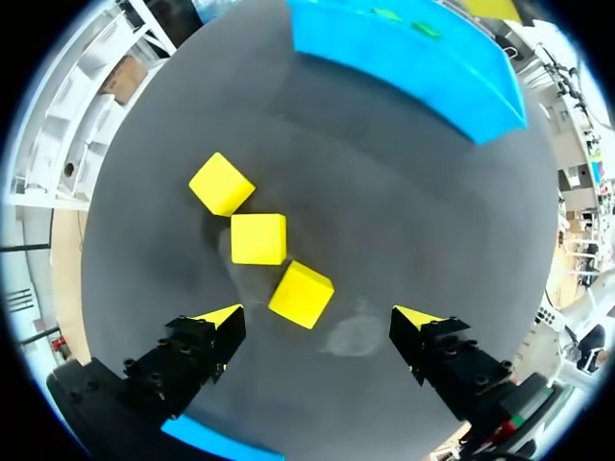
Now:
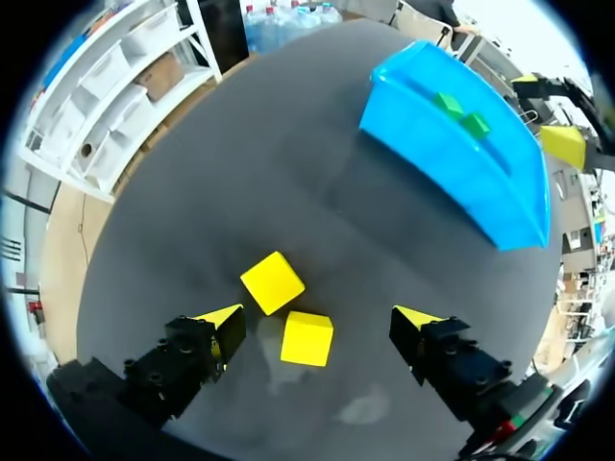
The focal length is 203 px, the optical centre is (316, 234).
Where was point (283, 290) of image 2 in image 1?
[223, 188]
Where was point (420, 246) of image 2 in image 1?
[377, 137]
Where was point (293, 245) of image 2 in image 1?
[239, 156]
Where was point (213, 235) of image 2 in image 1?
[171, 171]
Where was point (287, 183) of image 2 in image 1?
[230, 108]
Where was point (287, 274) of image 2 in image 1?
[225, 172]
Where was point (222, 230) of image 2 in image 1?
[178, 164]
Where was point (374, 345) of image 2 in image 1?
[344, 249]
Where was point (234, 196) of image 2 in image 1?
[186, 133]
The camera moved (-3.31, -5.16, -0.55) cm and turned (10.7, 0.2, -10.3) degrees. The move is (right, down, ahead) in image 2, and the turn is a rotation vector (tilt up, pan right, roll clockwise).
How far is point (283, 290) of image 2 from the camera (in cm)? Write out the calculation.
Match in image 1: (223, 188)
Lens distortion: too large to triangulate
Depth: about 12.2 cm
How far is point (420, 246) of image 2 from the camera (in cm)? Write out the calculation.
Match in image 1: (377, 137)
Lens distortion: too large to triangulate
Depth: about 16.4 cm
